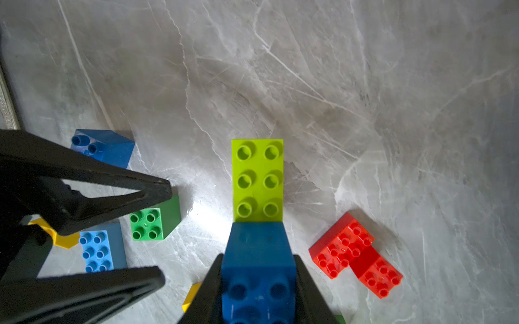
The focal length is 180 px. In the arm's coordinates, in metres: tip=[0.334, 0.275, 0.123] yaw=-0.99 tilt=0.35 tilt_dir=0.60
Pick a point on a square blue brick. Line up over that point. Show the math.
Square blue brick: pixel (256, 252)
Going straight down, the gripper lands at: (259, 265)
Offset right in the image ≈ -0.001 m
Offset up in the image ≈ 0.011 m
Image right, in the arm's axes = (cos(yaw), sin(yaw)) = (cos(-0.99), sin(-0.99)) = (0.549, -0.836)
Image up, in the arm's axes = (-sin(yaw), cos(yaw)) = (0.836, 0.549)
Move = offset right × image right + offset up × image up = -0.001 × (0.549, -0.836) + 0.011 × (0.836, 0.549) = (0.009, 0.007) m
Target = tip + move = (0.334, 0.275) + (0.009, 0.007) = (0.343, 0.282) m
Length of the move = √(0.009² + 0.007²) = 0.011 m
Lined up to begin with (within 0.02 m)? 0.011 < 0.02, so yes
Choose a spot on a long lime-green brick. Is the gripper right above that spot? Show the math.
Long lime-green brick: pixel (256, 180)
Going straight down, the gripper lands at: (259, 265)
Offset right in the image ≈ -0.002 m
Offset up in the image ≈ 0.037 m
Image right, in the arm's axes = (cos(yaw), sin(yaw)) = (cos(-0.99), sin(-0.99)) = (0.549, -0.836)
Image up, in the arm's axes = (-sin(yaw), cos(yaw)) = (0.836, 0.549)
Move = offset right × image right + offset up × image up = -0.002 × (0.549, -0.836) + 0.037 × (0.836, 0.549) = (0.030, 0.022) m
Target = tip + move = (0.334, 0.275) + (0.030, 0.022) = (0.364, 0.297) m
Length of the move = √(0.030² + 0.022²) = 0.037 m
Lined up (within 0.02 m)? 0.037 ≥ 0.02, so no
